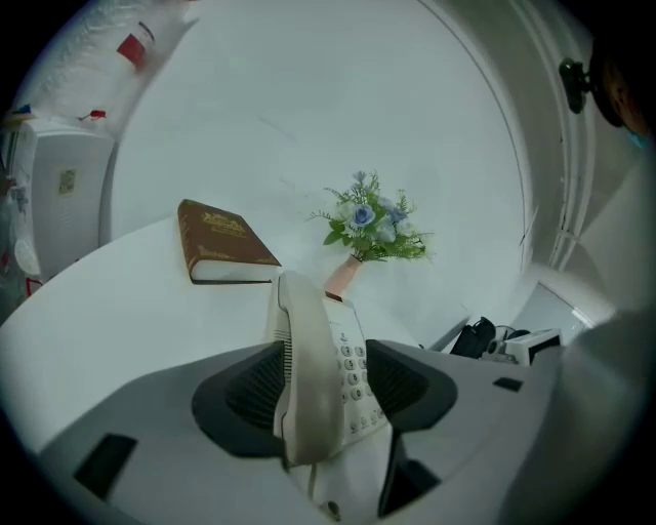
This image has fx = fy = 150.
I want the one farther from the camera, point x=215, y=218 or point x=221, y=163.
Point x=221, y=163.
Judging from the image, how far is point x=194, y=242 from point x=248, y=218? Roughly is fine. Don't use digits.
Two hundred forty-two millimetres.
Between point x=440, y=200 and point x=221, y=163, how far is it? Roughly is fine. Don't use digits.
Seven hundred seventy-five millimetres.
